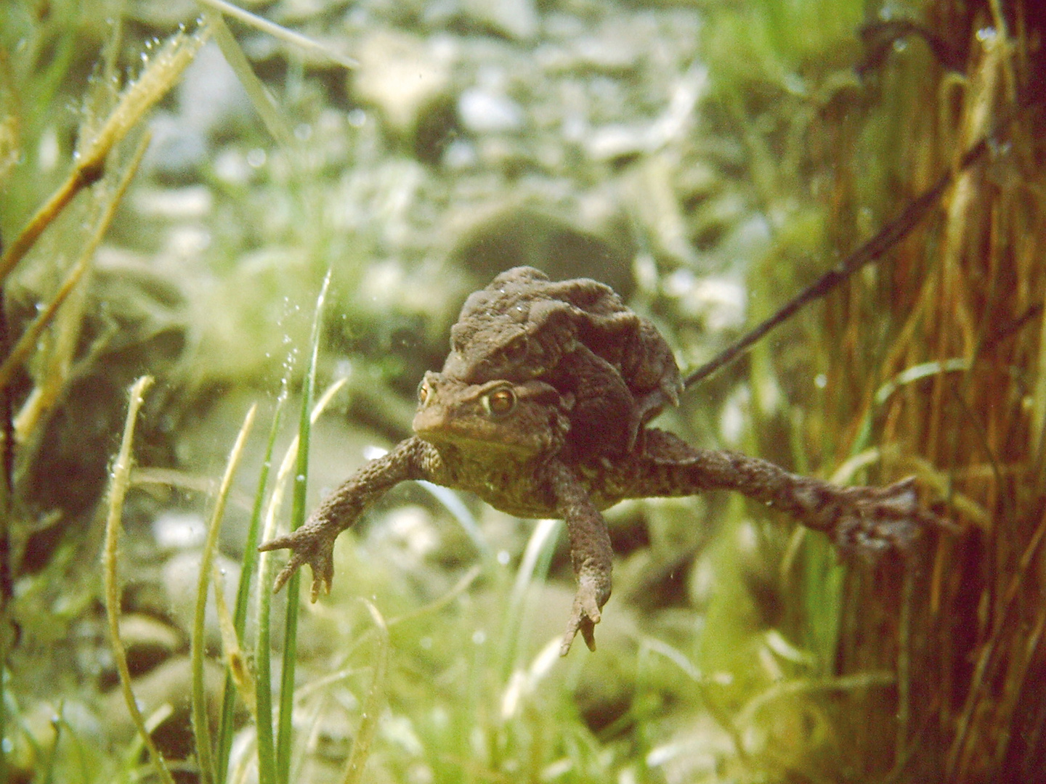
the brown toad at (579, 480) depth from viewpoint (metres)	0.196
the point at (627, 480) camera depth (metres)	0.203
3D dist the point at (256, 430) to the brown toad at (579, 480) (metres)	0.119
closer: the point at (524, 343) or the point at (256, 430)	point at (524, 343)
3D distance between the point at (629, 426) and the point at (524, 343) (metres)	0.031
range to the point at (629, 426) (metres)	0.194
